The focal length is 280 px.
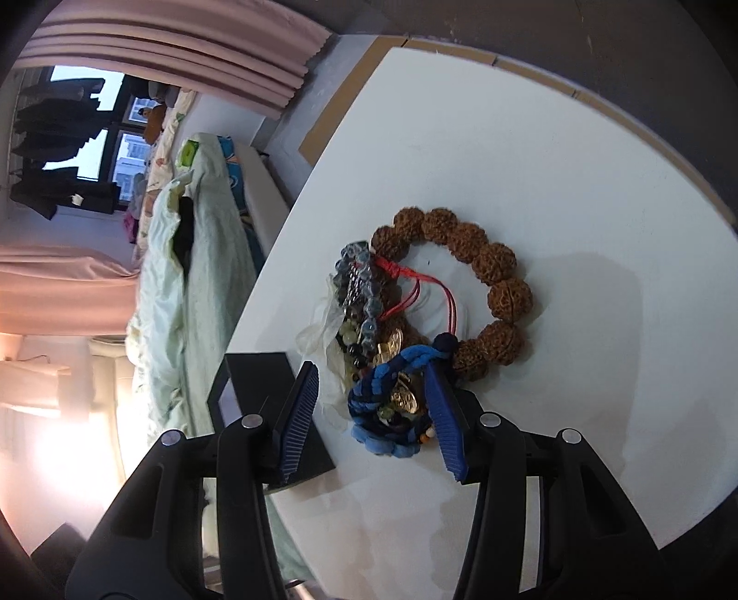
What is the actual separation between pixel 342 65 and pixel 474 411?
4.916 ft

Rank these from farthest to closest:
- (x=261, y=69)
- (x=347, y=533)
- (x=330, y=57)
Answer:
(x=330, y=57) > (x=261, y=69) > (x=347, y=533)

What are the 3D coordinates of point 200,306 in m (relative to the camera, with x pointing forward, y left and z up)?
(0.542, 0.371, -0.025)

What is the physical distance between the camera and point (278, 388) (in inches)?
8.79

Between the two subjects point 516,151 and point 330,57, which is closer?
point 516,151

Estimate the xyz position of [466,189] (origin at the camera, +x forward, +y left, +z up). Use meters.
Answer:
(0.137, -0.051, 0.056)

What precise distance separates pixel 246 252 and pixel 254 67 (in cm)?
113.0

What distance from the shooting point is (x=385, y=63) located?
0.183m

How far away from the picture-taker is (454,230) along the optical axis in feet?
0.428

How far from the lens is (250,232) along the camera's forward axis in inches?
29.89

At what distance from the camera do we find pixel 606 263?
0.086 meters

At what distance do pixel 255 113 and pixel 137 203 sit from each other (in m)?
1.161

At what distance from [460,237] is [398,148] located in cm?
8.8

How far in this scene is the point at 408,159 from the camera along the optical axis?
0.166 metres

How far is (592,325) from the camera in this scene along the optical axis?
9.1 cm

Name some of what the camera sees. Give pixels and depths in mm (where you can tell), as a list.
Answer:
- white table (577, 185): 94 mm
- blue braided bracelet (383, 406)
- brown bead bracelet (485, 277)
- grey bead bracelet (360, 282)

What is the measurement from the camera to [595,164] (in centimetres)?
8.6

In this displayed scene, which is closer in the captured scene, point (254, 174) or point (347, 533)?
point (347, 533)
